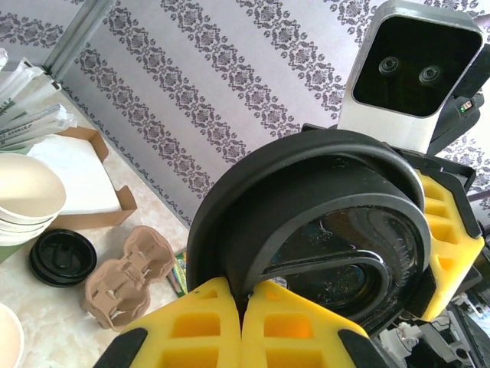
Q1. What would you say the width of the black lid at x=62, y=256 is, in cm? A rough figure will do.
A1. Maybe 9 centimetres.

